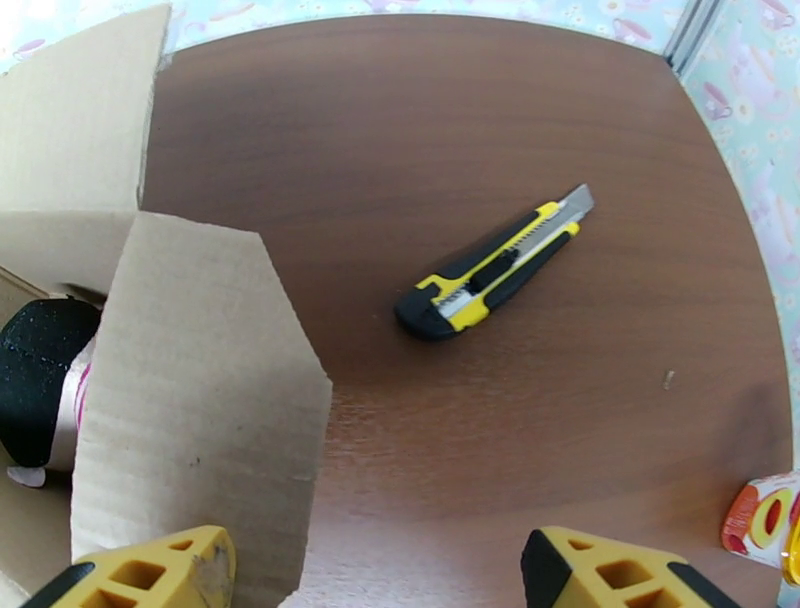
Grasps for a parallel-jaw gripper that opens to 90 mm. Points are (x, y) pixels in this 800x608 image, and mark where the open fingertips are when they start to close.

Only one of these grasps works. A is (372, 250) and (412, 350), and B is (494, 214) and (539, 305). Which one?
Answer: B

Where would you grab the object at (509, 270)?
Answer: [[491, 223], [545, 289]]

